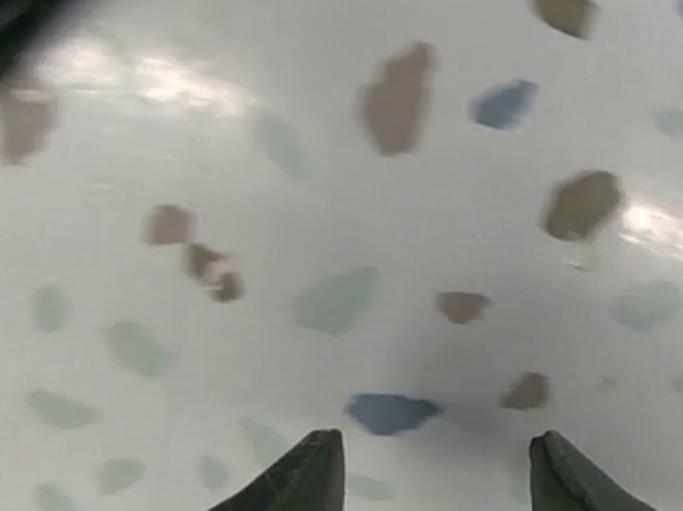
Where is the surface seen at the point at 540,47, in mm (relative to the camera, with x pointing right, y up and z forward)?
(35, 36, 139)

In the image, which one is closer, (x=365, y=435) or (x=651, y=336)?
(x=651, y=336)

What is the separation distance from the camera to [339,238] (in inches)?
6.27

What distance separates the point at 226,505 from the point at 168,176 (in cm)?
7.7

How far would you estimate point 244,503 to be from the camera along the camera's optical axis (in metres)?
0.103

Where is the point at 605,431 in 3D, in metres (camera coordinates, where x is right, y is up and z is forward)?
(0.057, -0.038, 0.163)

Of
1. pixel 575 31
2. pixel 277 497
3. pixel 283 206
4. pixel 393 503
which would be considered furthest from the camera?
pixel 393 503

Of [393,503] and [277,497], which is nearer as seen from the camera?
[277,497]

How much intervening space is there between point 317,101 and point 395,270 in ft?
0.116

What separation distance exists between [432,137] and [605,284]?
0.145ft

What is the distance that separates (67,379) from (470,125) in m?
0.106

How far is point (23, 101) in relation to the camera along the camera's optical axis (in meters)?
0.161

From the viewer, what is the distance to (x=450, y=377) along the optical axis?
16.6cm

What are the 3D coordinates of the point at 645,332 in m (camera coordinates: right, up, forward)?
(0.061, -0.015, 0.154)

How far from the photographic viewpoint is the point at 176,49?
15.2cm

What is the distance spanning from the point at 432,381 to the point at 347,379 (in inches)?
0.72

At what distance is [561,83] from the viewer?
0.461 feet

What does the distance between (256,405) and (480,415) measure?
50mm

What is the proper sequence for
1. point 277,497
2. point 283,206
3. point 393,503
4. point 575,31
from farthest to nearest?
point 393,503, point 283,206, point 575,31, point 277,497

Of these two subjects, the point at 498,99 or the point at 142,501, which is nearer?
the point at 498,99

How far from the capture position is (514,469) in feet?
0.561

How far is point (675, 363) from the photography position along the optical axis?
15.5cm

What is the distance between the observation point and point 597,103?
0.461ft
